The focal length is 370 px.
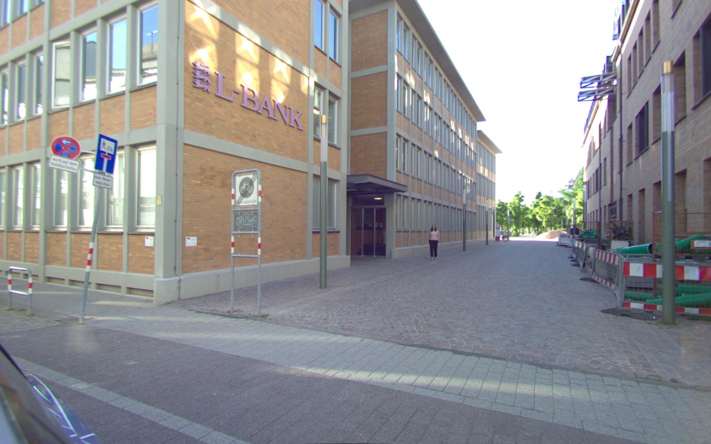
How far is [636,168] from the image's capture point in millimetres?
18812

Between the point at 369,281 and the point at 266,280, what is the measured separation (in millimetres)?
3154

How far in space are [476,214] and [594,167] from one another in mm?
12005

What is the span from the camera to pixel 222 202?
9332mm

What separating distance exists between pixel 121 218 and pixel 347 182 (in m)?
8.33

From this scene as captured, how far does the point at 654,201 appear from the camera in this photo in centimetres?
1553

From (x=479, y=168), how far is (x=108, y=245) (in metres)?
44.3

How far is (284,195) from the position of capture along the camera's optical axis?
1153 cm

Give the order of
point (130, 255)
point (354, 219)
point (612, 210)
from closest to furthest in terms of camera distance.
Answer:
point (130, 255) → point (354, 219) → point (612, 210)

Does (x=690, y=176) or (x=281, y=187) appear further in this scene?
(x=690, y=176)

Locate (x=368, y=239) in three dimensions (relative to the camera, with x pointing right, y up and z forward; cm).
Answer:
(114, -114, 2266)

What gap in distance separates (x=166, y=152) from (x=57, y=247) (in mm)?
4926

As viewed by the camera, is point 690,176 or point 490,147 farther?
point 490,147

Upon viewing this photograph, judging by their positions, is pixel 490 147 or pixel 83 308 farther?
pixel 490 147

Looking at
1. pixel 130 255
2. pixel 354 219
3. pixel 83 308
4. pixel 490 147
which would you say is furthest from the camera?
pixel 490 147

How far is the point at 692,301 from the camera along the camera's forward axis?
6.52m

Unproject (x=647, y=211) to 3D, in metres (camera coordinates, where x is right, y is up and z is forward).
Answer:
(14.53, 0.46, 18.02)

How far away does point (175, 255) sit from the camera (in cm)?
799

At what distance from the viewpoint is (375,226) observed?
19.8 meters

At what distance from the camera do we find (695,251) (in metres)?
7.32

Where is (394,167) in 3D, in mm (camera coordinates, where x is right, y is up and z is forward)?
(2381, 2757, 19498)

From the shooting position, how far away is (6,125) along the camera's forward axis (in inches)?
453

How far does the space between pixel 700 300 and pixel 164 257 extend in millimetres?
10156
